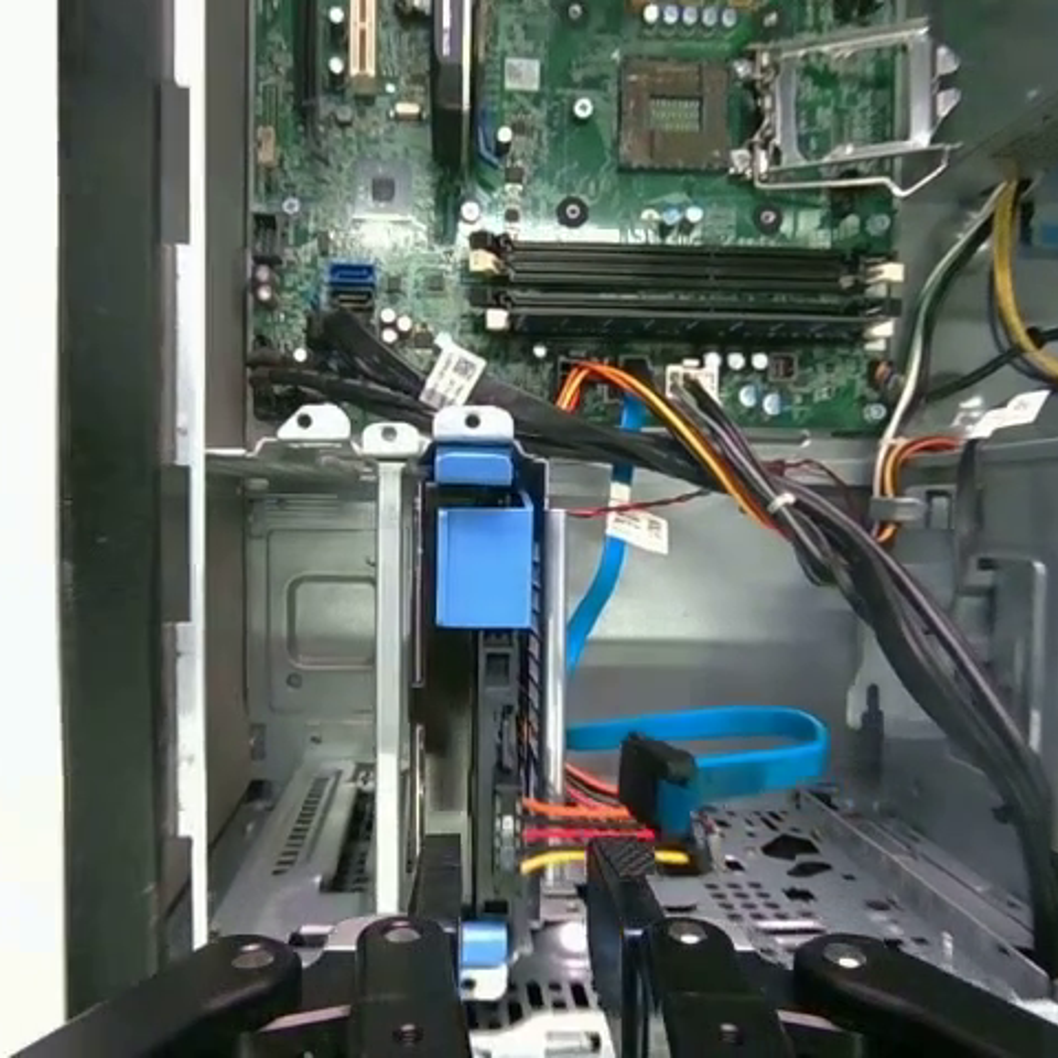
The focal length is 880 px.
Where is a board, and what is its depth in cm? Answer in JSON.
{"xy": [353, 186], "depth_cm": 32.6}
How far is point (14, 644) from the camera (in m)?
0.34
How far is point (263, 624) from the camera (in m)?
0.34
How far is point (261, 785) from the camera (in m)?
0.34
